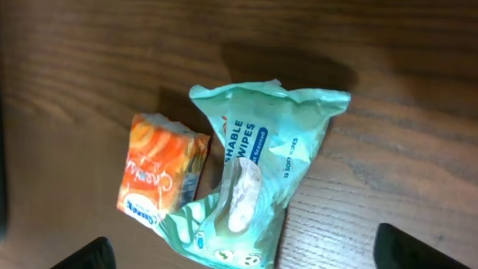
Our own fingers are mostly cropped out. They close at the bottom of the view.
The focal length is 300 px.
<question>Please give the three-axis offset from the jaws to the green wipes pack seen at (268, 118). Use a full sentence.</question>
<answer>Relative to the jaws and in their own frame, the green wipes pack seen at (268, 118) is 1.6 centimeters right, 2.3 centimeters up and 7.0 centimeters forward.</answer>
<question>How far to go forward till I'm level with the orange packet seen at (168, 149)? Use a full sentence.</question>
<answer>The forward distance from the fingertips along the gripper's axis to the orange packet seen at (168, 149) is 9.6 centimeters.</answer>
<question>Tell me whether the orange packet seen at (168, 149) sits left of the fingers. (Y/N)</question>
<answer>Y</answer>
